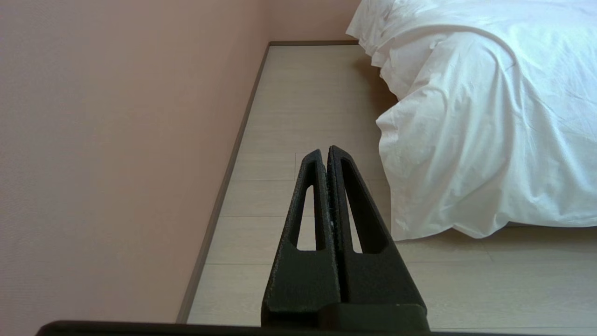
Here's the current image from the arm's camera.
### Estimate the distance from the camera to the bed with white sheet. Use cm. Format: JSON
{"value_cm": 69.5}

